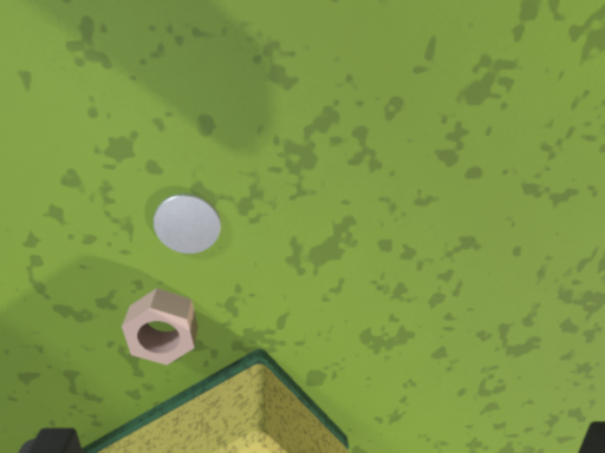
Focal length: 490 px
The nut at (156, 339) lies at roughly 15.6 cm from the camera.
When point (477, 335) and the coin at (187, 223) are compared by camera distance, the farther is point (477, 335).
The segment joining the coin at (187, 223) and the nut at (156, 339) has a length of 4.2 cm.
From where the picture was taken, point (121, 250) is about 14.5 cm away.
Point (254, 341) lies at roughly 16.4 cm from the camera.
Point (131, 289) has a depth from the camera of 15.1 cm.
Point (244, 208) is at a depth of 14.1 cm.
Along the camera's viewing axis, point (136, 155) is 13.2 cm out.
